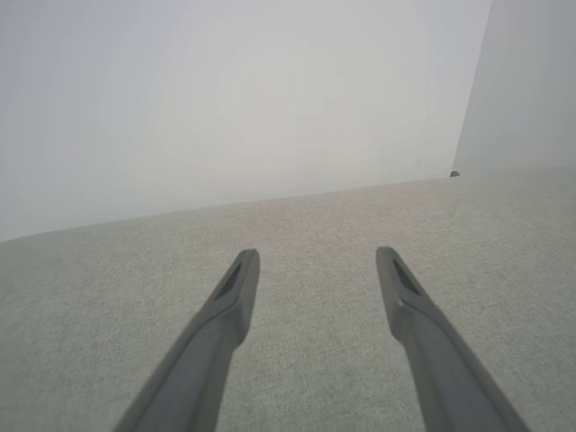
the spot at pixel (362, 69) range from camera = 51.0 cm
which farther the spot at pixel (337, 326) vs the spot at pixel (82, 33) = the spot at pixel (82, 33)
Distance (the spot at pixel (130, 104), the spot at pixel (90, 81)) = 5.7 cm
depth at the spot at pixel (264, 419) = 17.4 cm
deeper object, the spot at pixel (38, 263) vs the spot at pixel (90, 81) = the spot at pixel (90, 81)
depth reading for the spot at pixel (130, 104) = 47.7 cm
